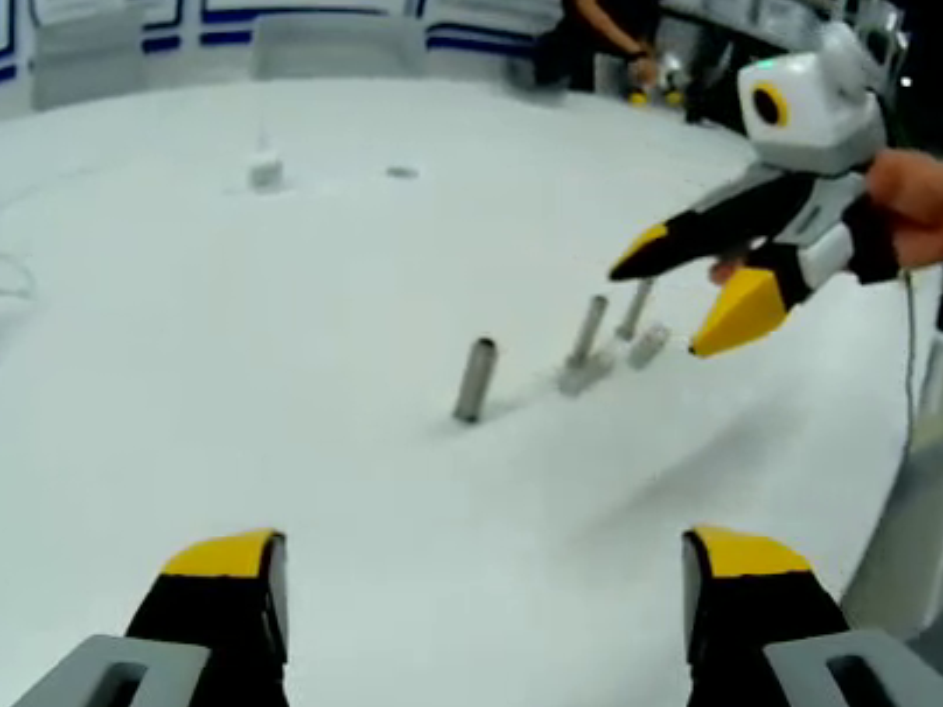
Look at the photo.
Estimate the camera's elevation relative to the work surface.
21.8 cm.
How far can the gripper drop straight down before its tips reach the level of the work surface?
10.6 cm.
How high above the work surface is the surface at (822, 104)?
22.4 cm.
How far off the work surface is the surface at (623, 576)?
0.0 cm.
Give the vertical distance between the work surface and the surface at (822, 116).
21.8 cm.
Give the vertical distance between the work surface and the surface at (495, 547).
0.0 cm.
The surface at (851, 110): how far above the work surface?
22.9 cm.
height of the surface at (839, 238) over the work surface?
17.3 cm.
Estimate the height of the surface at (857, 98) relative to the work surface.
23.7 cm.
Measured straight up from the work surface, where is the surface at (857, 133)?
21.9 cm.
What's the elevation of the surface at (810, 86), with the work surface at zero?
23.0 cm.
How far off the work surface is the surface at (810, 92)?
22.7 cm.
